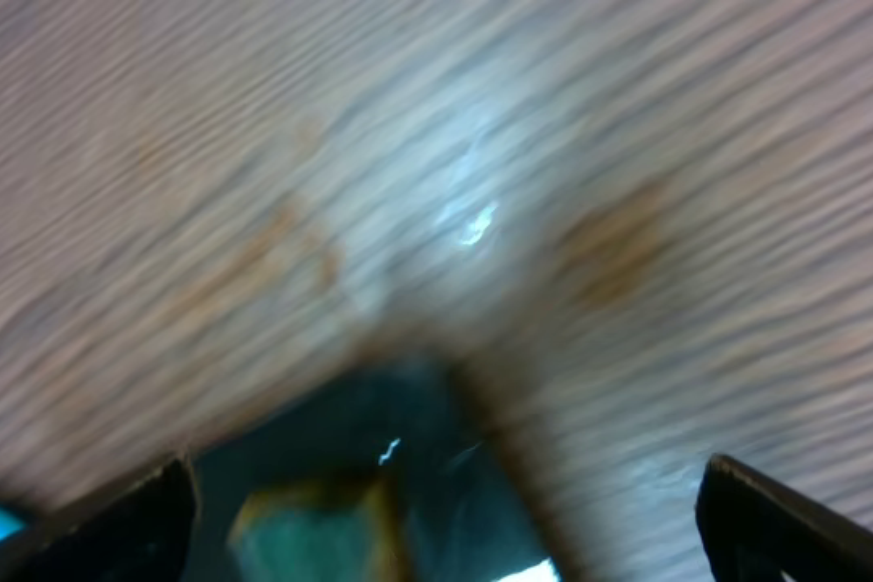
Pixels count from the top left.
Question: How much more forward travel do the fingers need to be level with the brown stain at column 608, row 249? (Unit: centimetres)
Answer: 8.6 cm

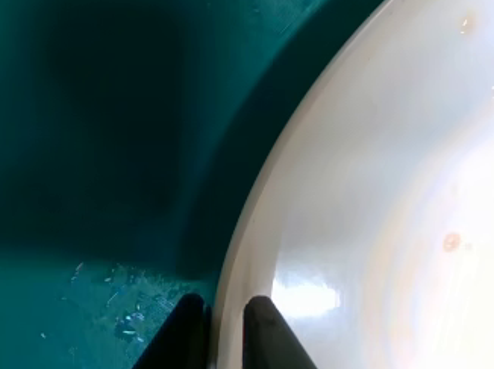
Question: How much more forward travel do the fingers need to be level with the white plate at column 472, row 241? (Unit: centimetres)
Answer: 1.6 cm

